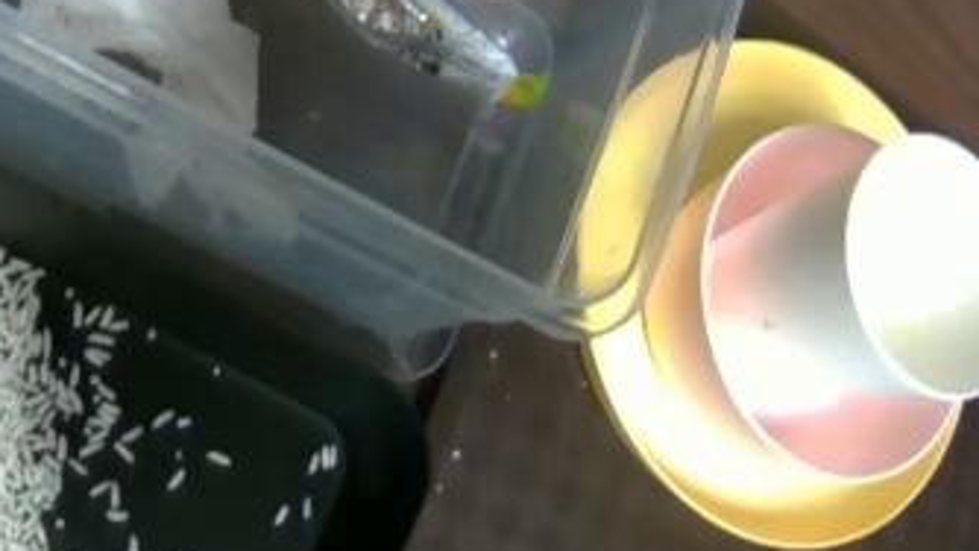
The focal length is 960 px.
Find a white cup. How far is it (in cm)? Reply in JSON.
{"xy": [877, 300], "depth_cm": 27.4}
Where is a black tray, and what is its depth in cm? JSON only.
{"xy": [279, 400], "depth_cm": 28.5}
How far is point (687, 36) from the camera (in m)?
0.245
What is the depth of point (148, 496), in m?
0.267
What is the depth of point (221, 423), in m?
0.277
